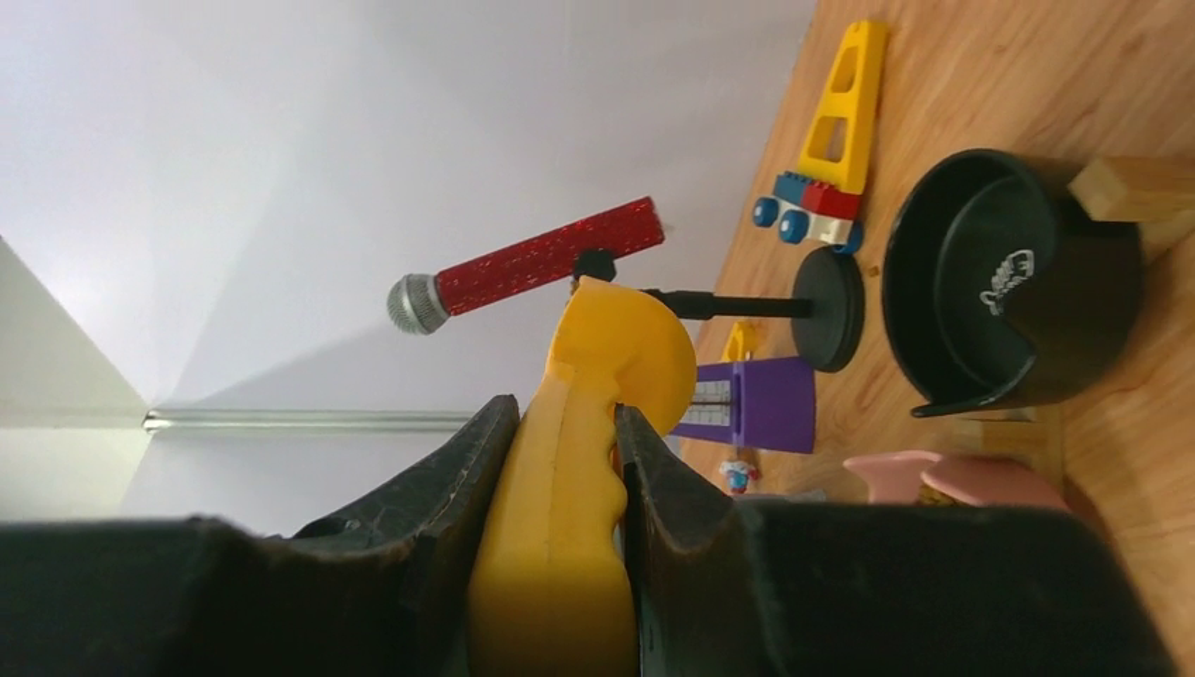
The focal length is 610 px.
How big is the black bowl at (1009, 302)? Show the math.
Actual size: about 12.6 cm
Edge pixels: (882, 290), (1141, 263)
Size in pixels = sqrt((1141 - 882)^2 + (290 - 263)^2) = 260 px
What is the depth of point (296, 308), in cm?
88.3
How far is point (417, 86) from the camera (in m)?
0.626
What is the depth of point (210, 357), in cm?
96.4
